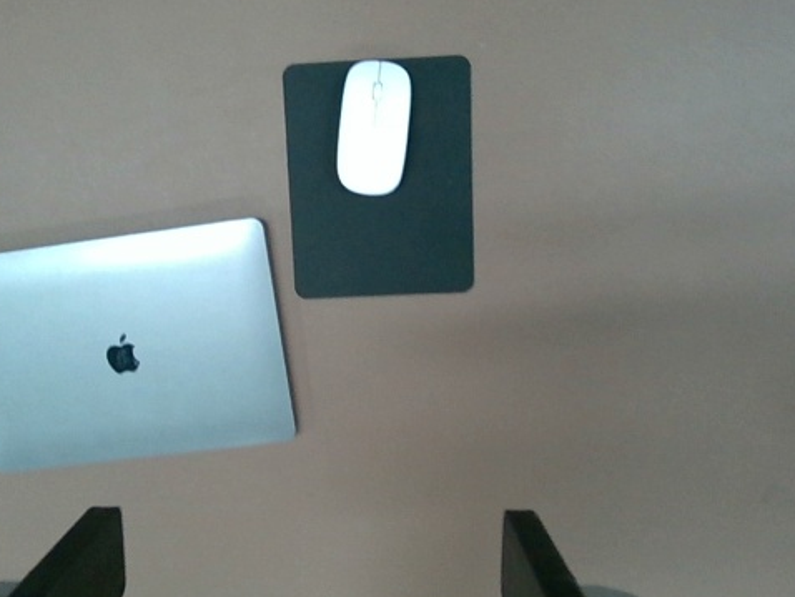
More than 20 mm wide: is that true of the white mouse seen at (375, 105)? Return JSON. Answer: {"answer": true}
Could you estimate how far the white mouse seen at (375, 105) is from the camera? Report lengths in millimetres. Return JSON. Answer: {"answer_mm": 550}
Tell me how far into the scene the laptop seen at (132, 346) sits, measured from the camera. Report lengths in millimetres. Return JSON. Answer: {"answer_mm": 604}
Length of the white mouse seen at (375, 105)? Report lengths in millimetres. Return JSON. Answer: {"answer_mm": 116}
